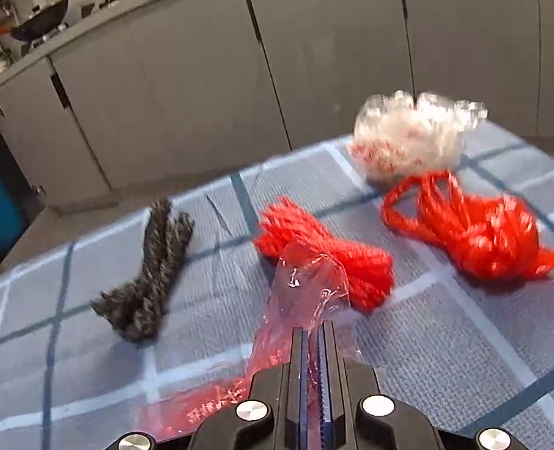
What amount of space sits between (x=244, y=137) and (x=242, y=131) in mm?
24

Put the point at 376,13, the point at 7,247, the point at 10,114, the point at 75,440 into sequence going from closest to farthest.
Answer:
the point at 75,440
the point at 376,13
the point at 10,114
the point at 7,247

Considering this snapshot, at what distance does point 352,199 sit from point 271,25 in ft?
2.902

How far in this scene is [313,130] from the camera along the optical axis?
1.211 m

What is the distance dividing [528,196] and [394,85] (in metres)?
0.892

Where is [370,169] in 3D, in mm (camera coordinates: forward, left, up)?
(316, -80, 48)

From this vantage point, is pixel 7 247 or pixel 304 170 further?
pixel 7 247

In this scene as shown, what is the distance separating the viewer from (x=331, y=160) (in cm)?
38.1

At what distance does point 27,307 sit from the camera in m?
0.337

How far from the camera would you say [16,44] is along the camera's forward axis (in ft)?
5.190

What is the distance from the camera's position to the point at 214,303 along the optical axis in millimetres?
268

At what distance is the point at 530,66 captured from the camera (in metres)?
0.893

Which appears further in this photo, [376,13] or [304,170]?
[376,13]

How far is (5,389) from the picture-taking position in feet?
0.829

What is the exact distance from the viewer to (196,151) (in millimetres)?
1345

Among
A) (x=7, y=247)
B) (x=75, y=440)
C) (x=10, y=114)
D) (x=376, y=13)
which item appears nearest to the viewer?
(x=75, y=440)

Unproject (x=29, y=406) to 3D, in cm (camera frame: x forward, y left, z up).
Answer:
(23.3, 20.6, -14.3)

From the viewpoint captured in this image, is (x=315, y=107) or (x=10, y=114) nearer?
(x=315, y=107)

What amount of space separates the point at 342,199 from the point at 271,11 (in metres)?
0.880

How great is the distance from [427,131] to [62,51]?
1376 millimetres

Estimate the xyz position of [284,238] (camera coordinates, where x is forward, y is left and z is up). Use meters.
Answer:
(0.268, -0.005, -0.009)

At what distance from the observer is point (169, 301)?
28.0cm

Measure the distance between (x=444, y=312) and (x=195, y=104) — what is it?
1169 millimetres
